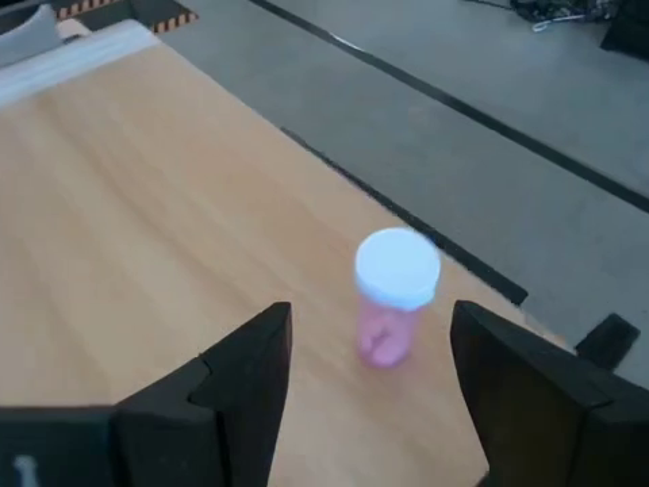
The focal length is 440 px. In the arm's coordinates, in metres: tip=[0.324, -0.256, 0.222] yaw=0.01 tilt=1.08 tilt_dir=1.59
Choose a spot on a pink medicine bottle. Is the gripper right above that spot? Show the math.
Pink medicine bottle: pixel (392, 307)
Going straight down, the gripper lands at: (364, 431)
Error right in the picture ≈ 0.008 m
Error up in the picture ≈ 0.018 m
Picture right, in the arm's axes = (cos(yaw), sin(yaw)) = (cos(0.01), sin(0.01)) = (1.000, 0.010)
Picture up, in the arm's axes = (-sin(yaw), cos(yaw)) = (-0.010, 1.000)
Move = error right × picture right + error up × picture up = 0.008 × (1.000, 0.010) + 0.018 × (-0.010, 1.000) = (0.008, 0.018) m
Target = tip + move = (0.324, -0.256) + (0.008, 0.018) = (0.332, -0.238) m
Length of the move = √(0.008² + 0.018²) = 0.01970 m
Lined up (within 0.02 m)? 0.01970 < 0.02, so yes
